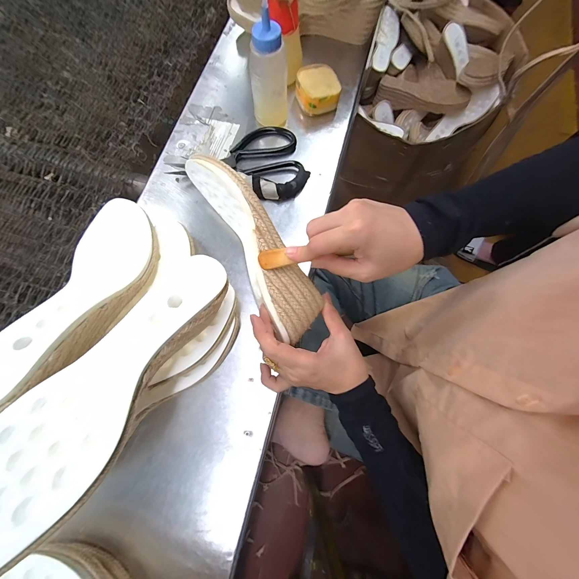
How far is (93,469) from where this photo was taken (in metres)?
0.173

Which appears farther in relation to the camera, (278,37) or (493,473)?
(278,37)

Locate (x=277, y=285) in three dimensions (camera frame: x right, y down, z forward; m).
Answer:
(-0.013, -0.004, 0.276)

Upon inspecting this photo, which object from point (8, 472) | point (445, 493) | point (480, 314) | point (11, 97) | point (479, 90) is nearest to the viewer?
point (8, 472)

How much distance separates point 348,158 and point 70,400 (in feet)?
2.610

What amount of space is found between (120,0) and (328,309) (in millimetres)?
772

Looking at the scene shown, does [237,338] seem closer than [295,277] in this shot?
No

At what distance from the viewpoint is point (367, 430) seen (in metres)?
0.266

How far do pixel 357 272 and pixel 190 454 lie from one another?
26.2 cm

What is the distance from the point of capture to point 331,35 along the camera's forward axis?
1.469 feet

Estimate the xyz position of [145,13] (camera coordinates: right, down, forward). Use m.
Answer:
(-0.290, -0.558, 0.523)

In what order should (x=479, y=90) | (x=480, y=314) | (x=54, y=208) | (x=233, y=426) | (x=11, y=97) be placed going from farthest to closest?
(x=479, y=90)
(x=11, y=97)
(x=54, y=208)
(x=233, y=426)
(x=480, y=314)

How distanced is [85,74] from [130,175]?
0.831 ft

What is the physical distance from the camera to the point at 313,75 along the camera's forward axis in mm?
386

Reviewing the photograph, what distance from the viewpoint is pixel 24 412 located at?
18.0 cm

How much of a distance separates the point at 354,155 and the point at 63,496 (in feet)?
2.714

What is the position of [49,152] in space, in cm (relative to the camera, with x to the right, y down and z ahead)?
(-38.3, -21.8, 41.3)

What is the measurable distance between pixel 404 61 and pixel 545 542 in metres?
1.047

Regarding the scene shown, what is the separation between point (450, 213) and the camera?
0.738ft

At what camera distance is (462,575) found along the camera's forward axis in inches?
6.88

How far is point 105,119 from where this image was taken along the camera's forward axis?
17.31 inches

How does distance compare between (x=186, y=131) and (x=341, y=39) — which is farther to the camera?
(x=341, y=39)

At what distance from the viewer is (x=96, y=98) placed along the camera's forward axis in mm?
454
